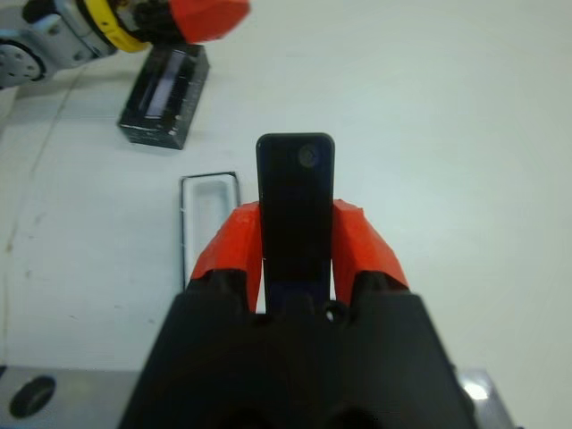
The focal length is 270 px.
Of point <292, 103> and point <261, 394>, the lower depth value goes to point <261, 394>.
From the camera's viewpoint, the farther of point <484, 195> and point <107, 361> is point <484, 195>.
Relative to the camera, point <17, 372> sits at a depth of 193 mm.
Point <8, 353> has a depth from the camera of 197 mm.
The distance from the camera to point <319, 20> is 317 mm.
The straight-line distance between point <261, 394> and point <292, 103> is 284 mm.
